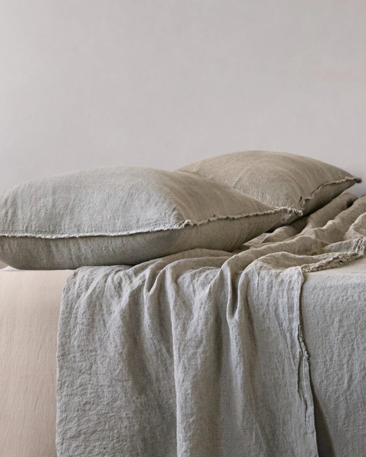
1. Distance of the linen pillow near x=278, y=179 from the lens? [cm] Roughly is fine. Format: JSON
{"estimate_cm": 200}
